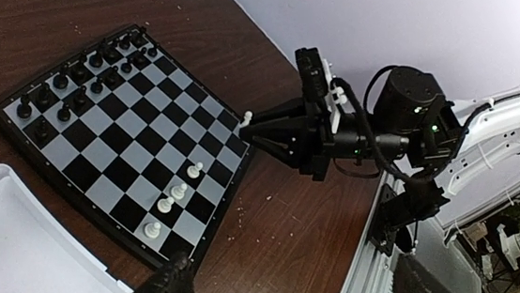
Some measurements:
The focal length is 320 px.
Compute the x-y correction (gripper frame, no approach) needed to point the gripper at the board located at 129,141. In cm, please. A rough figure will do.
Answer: left: 19; down: 9
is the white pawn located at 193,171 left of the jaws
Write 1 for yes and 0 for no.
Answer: 1
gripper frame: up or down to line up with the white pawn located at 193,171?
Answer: down
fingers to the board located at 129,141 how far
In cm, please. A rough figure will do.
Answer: 31
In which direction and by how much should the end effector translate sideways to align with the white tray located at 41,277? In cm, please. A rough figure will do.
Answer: left: 22
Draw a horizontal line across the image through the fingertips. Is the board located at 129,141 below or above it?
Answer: above
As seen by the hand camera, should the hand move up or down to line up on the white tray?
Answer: down
